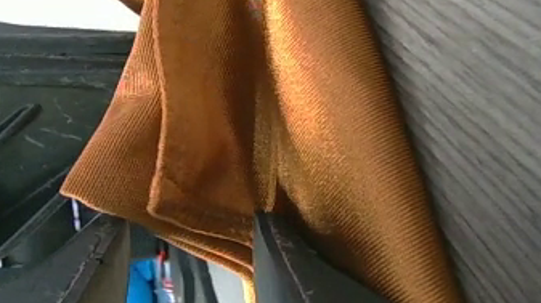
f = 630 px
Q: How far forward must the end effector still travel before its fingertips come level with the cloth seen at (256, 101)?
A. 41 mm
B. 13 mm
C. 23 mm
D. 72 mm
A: B
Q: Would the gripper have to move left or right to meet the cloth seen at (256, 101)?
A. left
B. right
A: B
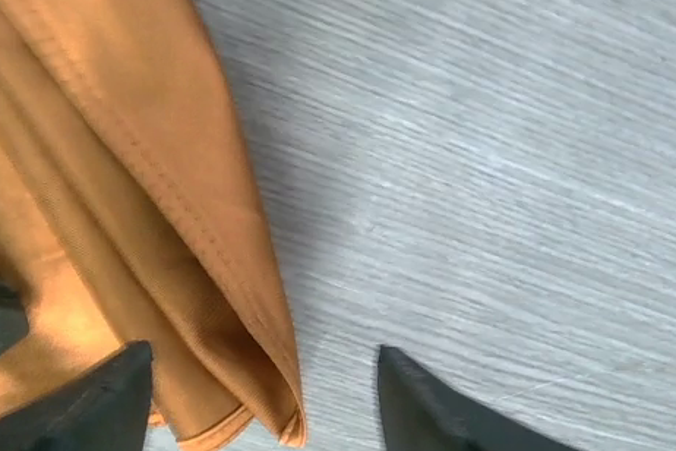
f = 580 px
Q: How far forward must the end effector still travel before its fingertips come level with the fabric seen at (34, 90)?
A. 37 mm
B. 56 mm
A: B
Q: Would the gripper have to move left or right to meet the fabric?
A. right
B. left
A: B
